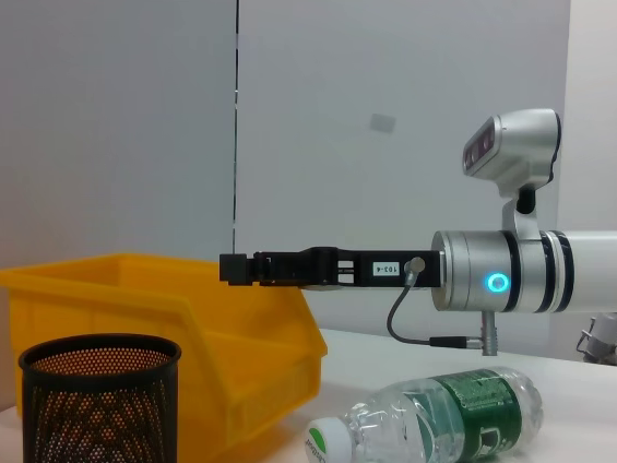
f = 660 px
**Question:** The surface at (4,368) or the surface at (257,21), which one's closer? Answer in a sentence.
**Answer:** Of the two, the surface at (257,21) and the surface at (4,368), the one nearest the camera is the surface at (4,368).

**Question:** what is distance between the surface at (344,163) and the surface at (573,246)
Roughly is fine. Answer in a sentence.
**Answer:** From the surface at (344,163) to the surface at (573,246) it is 0.41 m.

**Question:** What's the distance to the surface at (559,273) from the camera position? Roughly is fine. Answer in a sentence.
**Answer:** The distance from the camera to the surface at (559,273) is 0.46 m.

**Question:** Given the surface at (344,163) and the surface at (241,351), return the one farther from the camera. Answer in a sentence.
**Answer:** Between the surface at (344,163) and the surface at (241,351), the greater distance from the camera belongs to the surface at (344,163).

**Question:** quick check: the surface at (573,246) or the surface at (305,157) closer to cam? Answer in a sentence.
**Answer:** In this photo, of the surface at (573,246) and the surface at (305,157), the one closer to the camera is the surface at (573,246).

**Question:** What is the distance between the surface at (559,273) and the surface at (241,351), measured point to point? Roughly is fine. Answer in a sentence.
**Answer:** Taking depth into account, the surface at (559,273) and the surface at (241,351) are 0.25 m apart.

